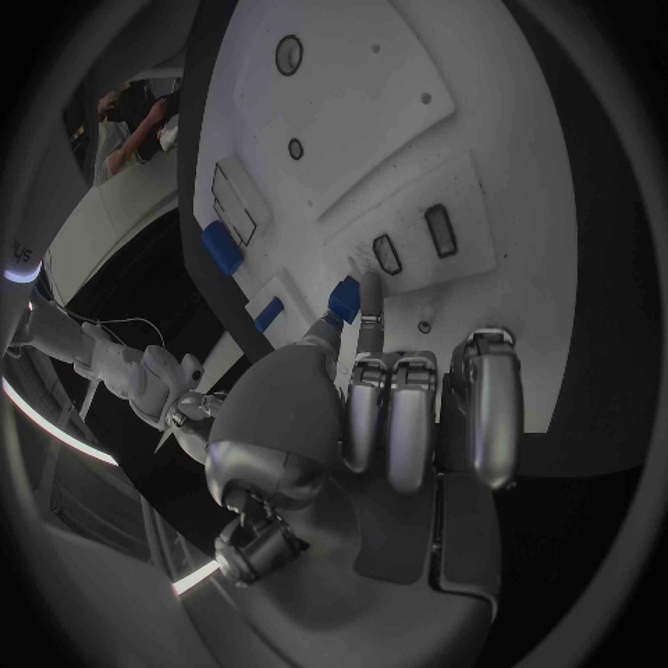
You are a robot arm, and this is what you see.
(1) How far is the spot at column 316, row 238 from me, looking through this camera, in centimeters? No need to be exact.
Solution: 15
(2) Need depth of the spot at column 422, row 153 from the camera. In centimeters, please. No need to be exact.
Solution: 7
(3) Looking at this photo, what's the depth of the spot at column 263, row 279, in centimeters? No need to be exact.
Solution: 23
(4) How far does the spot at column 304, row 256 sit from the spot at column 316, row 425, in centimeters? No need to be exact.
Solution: 14
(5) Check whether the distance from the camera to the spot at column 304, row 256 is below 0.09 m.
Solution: no
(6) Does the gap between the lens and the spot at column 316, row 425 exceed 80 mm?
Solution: no
